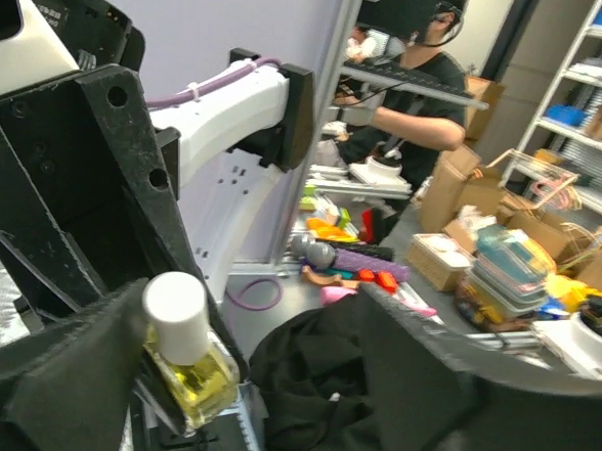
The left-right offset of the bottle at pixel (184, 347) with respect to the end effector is 18 mm to the left.
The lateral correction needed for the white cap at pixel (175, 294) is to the left.
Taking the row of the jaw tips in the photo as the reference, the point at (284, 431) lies below it.
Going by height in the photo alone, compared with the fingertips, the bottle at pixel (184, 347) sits lower.
